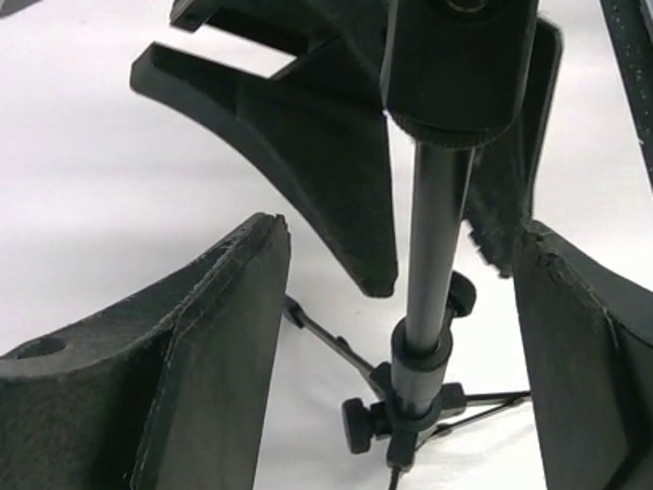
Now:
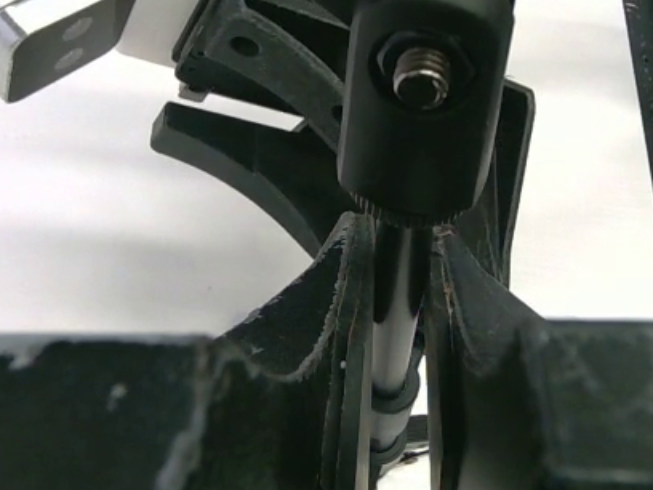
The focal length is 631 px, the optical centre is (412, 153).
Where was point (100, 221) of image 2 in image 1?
[99, 230]
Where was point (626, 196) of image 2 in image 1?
[611, 143]
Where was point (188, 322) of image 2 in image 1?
hidden
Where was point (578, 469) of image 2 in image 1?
on the gripper
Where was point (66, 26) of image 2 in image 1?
moved
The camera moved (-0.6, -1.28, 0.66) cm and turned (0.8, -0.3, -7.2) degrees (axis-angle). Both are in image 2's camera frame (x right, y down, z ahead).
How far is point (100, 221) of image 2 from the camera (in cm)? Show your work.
Same point in image 1: (99, 230)
Lens distortion: small
Corrected for the turn = (99, 230) rotated by (-0.8, 0.3, 7.2) degrees = (95, 199)
Shift in y = 199 - 221 = -22 px
Pixels from centre = 199 - 153 = 46 px
Depth = (focal length * move down - pixels from centre * move ahead) / shift = (631 * (-1.28) - 46 * 0.66) / (-22) = (-807.68 - 30.36) / (-22) = -838.04 / (-22) = 38.1 cm
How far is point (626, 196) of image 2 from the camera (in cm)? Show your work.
Same point in image 1: (611, 143)
Lens distortion: small
Corrected for the turn = (611, 143) rotated by (-0.8, 0.3, 7.2) degrees = (614, 177)
Shift in y = 177 - 196 = -19 px
Pixels from centre = 177 - 153 = 24 px
Depth = (focal length * move down - pixels from centre * move ahead) / shift = (631 * (-1.28) - 24 * 0.66) / (-19) = (-807.68 - 15.84) / (-19) = -823.52 / (-19) = 43.3 cm
